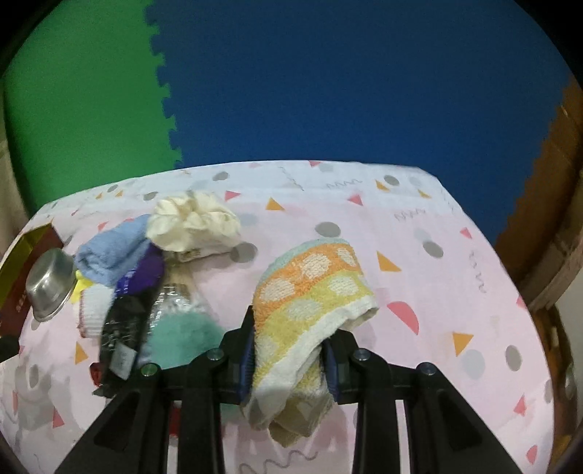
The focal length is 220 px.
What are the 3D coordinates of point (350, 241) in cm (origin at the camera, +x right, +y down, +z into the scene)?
(7.3, -1.2, 25.2)

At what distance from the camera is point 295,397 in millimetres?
77

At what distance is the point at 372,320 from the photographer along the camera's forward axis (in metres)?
0.180

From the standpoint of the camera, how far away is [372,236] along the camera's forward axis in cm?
25.9

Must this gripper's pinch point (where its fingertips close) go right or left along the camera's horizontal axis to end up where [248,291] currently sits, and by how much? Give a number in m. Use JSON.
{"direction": "left", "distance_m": 0.037}

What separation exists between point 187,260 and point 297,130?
0.314m

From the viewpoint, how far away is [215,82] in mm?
308

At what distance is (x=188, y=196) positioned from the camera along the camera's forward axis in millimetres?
201

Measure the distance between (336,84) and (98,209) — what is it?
1.720ft

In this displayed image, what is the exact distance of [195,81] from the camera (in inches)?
11.87

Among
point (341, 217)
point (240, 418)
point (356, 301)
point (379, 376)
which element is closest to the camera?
point (379, 376)

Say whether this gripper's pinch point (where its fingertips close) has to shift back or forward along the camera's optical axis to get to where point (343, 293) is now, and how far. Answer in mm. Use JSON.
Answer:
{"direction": "back", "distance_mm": 31}

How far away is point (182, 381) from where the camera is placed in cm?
6.5

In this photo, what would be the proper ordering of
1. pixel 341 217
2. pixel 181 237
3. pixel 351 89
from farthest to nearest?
pixel 351 89
pixel 341 217
pixel 181 237

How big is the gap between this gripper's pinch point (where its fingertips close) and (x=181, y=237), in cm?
11.6

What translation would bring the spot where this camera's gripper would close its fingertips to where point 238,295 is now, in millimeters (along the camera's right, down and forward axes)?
(-46, 4, 72)

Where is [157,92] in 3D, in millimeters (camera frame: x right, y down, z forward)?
(-258, -319, 306)

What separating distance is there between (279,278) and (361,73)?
0.402 m

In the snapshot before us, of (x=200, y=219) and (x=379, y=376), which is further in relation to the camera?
(x=200, y=219)

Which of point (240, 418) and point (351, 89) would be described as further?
point (351, 89)

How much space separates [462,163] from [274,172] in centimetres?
44.7

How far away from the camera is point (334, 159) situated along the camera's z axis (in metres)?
0.416

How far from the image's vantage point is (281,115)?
359 mm

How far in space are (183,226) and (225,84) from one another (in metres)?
0.313

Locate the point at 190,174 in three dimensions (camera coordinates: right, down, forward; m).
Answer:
(-0.189, -0.151, 0.390)

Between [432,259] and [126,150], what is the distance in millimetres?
618

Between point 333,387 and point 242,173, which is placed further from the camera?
point 242,173
